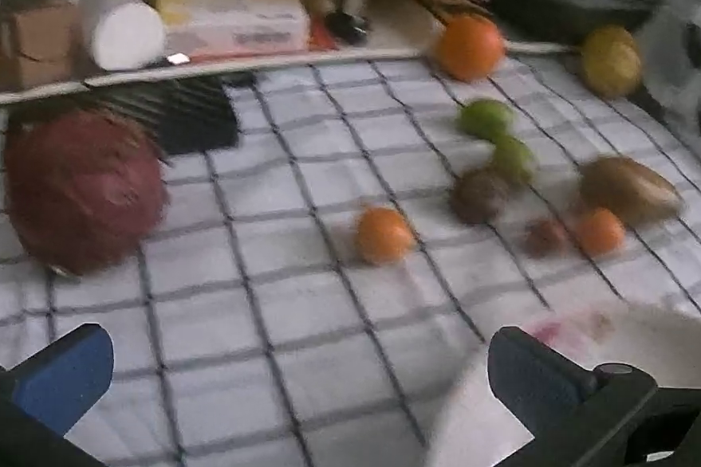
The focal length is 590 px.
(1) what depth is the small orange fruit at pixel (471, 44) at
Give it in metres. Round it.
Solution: 0.42 metres
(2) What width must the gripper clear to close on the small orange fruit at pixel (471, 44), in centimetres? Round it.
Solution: 5 centimetres
